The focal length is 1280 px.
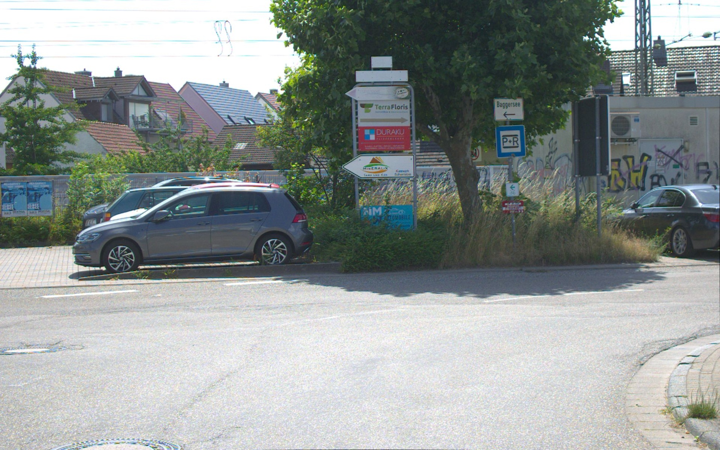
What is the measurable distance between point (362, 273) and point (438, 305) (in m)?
4.49

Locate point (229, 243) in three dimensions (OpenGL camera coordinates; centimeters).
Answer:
(-223, -41, -2235)

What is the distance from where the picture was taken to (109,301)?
18762 mm

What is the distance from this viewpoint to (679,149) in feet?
105

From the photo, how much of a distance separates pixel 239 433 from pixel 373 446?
0.99 m

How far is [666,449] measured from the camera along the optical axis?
7829mm

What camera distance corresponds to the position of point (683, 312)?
16857 mm

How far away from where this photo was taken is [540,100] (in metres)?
24.5

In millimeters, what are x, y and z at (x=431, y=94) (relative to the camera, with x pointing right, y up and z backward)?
(1535, 2610, -26861)

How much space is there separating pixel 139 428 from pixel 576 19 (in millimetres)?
16460

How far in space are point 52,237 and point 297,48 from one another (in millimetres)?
8817

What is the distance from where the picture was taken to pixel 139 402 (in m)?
9.48

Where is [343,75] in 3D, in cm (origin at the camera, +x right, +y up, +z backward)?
(-29, 289, -2583)

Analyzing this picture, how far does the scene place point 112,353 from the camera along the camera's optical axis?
12678mm

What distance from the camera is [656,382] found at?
1080 centimetres

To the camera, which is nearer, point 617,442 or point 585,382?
point 617,442

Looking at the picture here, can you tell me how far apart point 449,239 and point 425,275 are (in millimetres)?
1644

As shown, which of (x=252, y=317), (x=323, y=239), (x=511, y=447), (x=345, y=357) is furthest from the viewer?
(x=323, y=239)

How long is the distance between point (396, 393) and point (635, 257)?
14899 mm

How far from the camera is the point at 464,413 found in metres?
9.10

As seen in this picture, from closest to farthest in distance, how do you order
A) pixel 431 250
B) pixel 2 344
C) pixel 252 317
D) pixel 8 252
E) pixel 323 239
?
pixel 2 344, pixel 252 317, pixel 431 250, pixel 323 239, pixel 8 252

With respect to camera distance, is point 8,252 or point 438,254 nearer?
point 438,254

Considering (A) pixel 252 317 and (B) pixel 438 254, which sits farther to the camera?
(B) pixel 438 254
